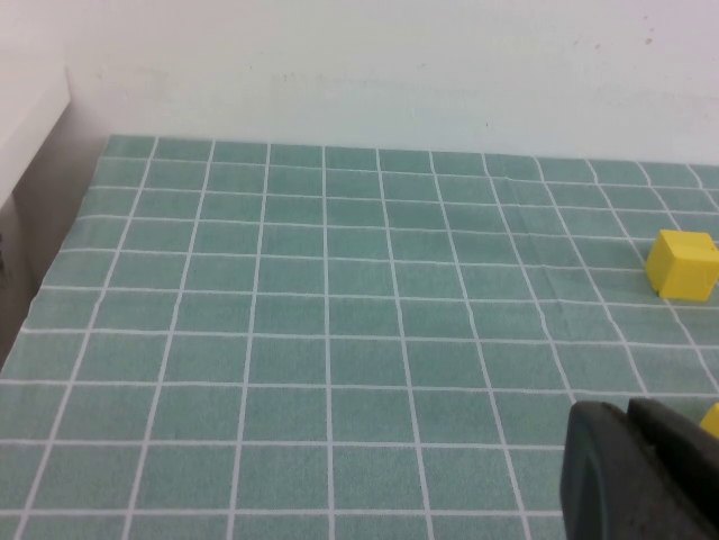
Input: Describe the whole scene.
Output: A green surface marked with a grid of pale lines fills most of the view, with a plain white area behind it. A yellow block sits near the right edge, and another yellow object is partly visible below it beside a dark gripper in the lower right corner. The rest of the gridded surface is empty.
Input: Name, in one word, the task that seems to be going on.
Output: Grasping
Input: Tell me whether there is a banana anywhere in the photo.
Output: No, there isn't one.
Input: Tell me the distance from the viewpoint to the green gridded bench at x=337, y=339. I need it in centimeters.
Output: Somewhere near 44.8 centimetres.
